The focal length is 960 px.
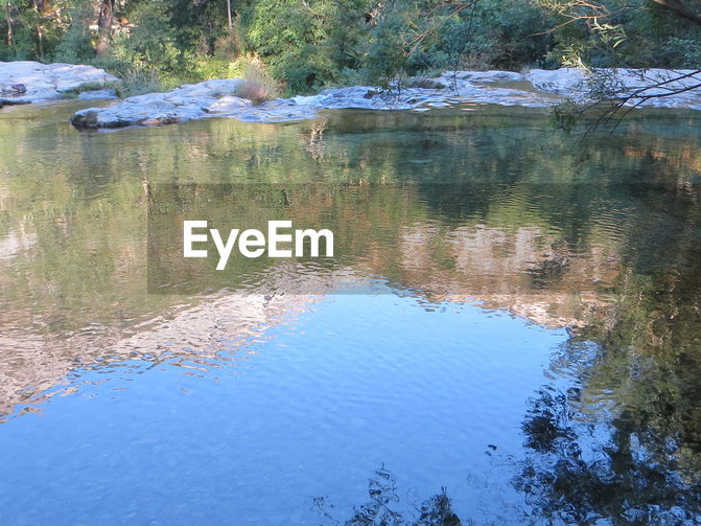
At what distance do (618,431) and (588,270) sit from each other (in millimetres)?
3439

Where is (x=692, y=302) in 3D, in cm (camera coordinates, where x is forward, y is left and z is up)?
(803, -284, -33)

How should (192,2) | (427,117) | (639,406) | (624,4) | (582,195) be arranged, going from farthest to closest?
(192,2), (427,117), (582,195), (624,4), (639,406)

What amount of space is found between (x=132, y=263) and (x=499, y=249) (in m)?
3.68

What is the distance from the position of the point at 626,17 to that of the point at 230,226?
15.4 feet

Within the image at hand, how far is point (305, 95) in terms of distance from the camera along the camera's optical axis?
2366 centimetres

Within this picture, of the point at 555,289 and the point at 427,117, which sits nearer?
the point at 555,289

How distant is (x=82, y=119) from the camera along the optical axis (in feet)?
60.4

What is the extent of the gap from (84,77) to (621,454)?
71.8 feet

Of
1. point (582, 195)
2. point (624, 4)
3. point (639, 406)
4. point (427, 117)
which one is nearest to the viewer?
point (639, 406)

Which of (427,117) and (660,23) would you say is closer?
(660,23)

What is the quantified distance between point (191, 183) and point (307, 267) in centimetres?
433

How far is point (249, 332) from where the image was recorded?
7.51 meters

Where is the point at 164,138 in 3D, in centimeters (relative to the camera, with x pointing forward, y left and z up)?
(1713, 333, 223)

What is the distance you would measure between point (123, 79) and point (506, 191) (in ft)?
50.7

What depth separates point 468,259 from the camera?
31.1 feet

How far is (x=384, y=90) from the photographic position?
8.82 m

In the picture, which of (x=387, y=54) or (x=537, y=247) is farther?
(x=537, y=247)

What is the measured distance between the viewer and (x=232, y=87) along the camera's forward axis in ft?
75.1

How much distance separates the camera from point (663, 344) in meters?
7.11

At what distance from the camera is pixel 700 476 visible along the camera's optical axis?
5.20 metres

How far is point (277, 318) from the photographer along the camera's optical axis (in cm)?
779

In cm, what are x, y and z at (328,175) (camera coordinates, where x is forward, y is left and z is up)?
(1346, 31, 123)
